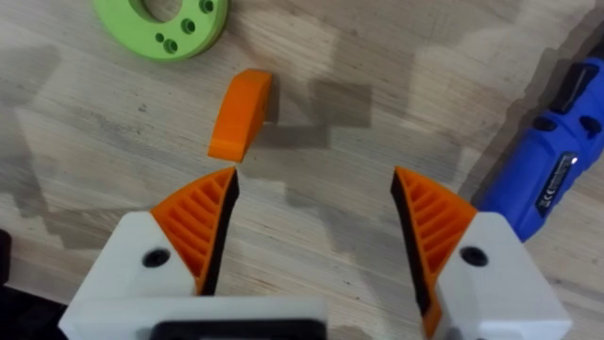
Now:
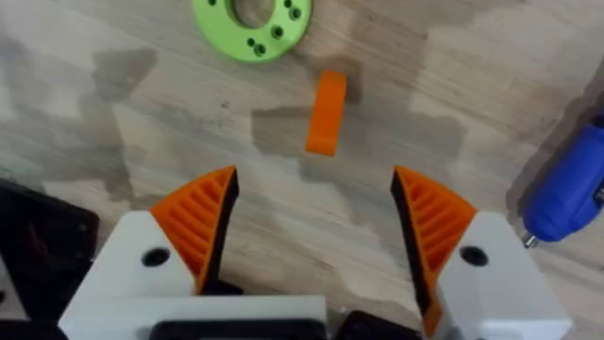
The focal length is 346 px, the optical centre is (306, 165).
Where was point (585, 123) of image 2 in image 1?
[527, 126]
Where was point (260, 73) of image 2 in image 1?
[179, 73]
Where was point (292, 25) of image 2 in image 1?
[204, 19]
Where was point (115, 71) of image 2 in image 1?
[15, 71]
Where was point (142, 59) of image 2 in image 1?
[45, 57]
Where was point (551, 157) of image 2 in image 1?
[496, 163]
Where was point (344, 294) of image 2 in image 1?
hidden
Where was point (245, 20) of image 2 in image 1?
[157, 13]
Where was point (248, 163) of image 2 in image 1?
[174, 174]
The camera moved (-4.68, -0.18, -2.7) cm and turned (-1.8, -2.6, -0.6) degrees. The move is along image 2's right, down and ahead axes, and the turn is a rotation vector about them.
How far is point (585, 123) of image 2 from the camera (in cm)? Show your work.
Match in image 1: (527, 126)
Lens distortion: small
Corrected for the turn = (527, 126) rotated by (1.8, 2.6, 0.6) degrees = (551, 116)
Disparity in x = 551 - 585 = -34 px
Pixels from centre = 551 - 306 = 245 px
Depth = (focal length * move right - pixels from centre * move ahead) / disparity = (346 * (-4.68) - 245 * (-2.7)) / (-34) = (-1619.28 - (-661.5)) / (-34) = -957.78 / (-34) = 28.2 cm
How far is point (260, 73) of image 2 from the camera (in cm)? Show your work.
Match in image 1: (179, 73)
Lens distortion: small
Corrected for the turn = (179, 73) rotated by (1.8, 2.6, 0.6) degrees = (197, 62)
Disparity in x = 197 - 260 = -63 px
Pixels from centre = 197 - 306 = -109 px
Depth = (focal length * move right - pixels from centre * move ahead) / disparity = (346 * (-4.68) - (-109) * (-2.7)) / (-63) = (-1619.28 - 294.3) / (-63) = -1913.58 / (-63) = 30.4 cm
